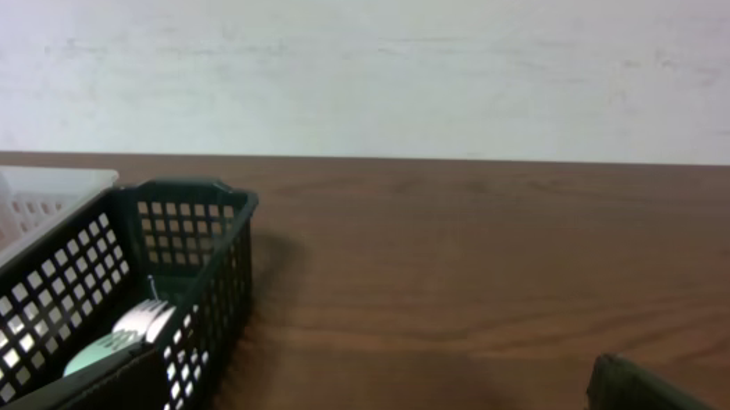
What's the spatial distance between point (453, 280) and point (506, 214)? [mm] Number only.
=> 135
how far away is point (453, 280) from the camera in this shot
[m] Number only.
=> 0.393
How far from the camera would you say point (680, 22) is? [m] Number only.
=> 0.514
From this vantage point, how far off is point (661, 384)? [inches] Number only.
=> 3.0
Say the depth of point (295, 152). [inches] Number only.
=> 24.7
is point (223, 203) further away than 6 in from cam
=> Yes.
